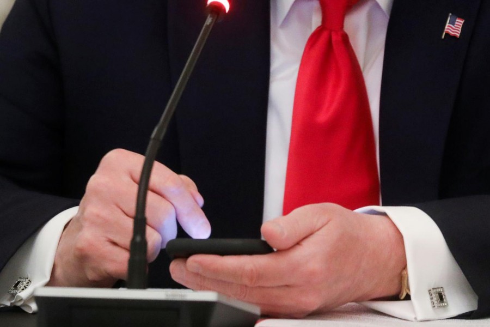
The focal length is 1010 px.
A straight line from the black mobile phone @ (215, 247) to the microphone stem @ (151, 157) would be 3.6 in long.
The longest measurement of the microphone stem @ (151, 157) is around 8.5 in.
